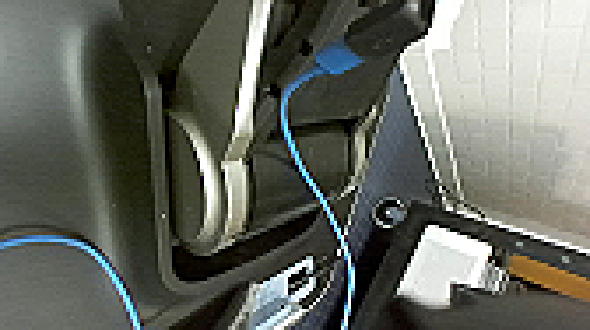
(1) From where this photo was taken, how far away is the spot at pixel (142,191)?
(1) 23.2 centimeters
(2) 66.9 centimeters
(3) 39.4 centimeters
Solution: 1
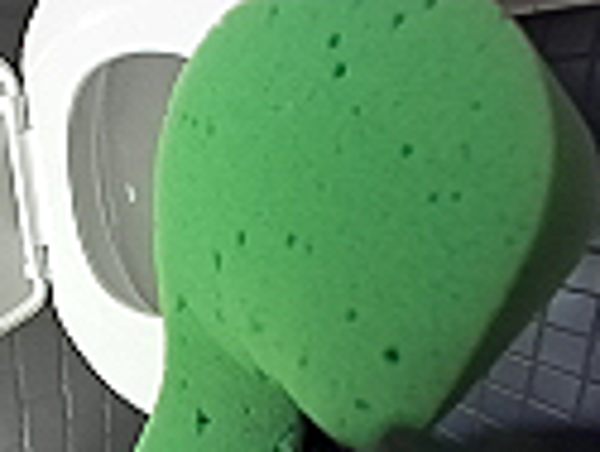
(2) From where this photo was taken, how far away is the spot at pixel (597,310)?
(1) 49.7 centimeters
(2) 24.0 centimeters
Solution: 1
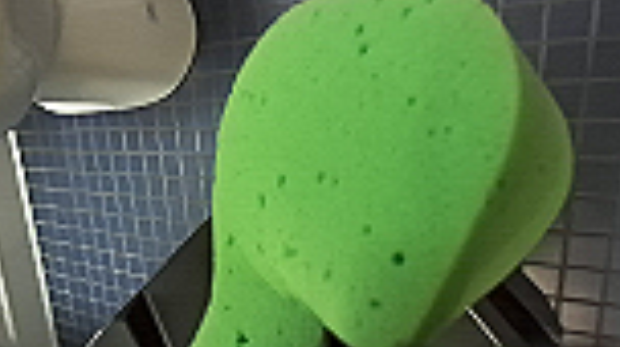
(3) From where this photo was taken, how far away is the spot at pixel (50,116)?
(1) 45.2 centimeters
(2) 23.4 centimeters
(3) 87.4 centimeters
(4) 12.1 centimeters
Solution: 3
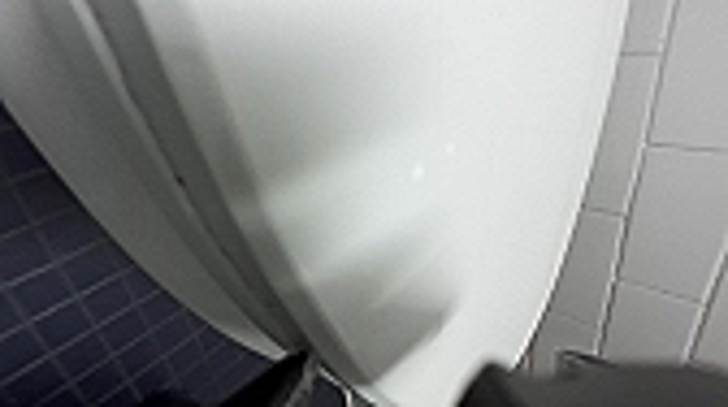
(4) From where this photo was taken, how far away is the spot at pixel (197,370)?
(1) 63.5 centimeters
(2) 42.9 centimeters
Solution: 1
